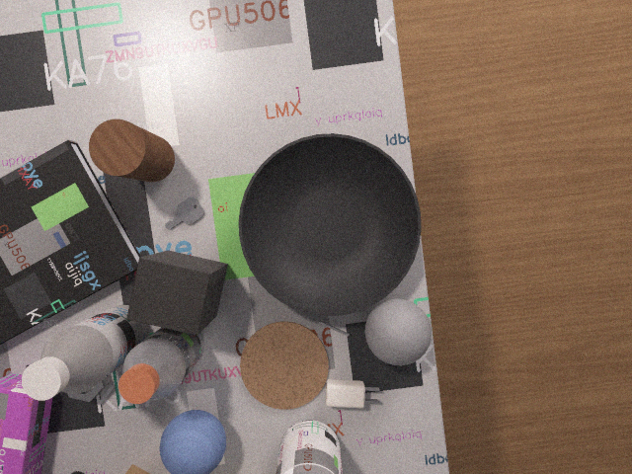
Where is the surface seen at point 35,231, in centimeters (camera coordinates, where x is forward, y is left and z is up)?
(49.8, 29.3, 0.6)

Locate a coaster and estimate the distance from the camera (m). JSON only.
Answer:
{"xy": [284, 365], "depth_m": 0.519}

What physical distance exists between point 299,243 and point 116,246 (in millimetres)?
192

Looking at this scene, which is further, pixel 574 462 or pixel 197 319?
pixel 574 462

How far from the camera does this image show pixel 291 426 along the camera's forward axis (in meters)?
0.520

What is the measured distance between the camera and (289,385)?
0.520 metres

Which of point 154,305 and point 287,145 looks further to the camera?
point 287,145

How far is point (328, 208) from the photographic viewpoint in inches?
20.07

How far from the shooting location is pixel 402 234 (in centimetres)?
49.1

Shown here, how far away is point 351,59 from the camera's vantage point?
0.506 m

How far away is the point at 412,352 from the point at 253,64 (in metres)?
0.337

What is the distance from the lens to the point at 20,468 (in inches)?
19.20

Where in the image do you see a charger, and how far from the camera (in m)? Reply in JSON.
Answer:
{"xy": [348, 393], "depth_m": 0.503}

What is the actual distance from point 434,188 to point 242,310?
764 millimetres

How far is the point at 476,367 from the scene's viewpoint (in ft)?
3.874

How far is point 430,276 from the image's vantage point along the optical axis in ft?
3.837

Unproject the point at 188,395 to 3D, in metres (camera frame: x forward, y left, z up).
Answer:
(0.525, 0.141, -0.174)

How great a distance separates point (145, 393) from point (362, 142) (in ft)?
0.984
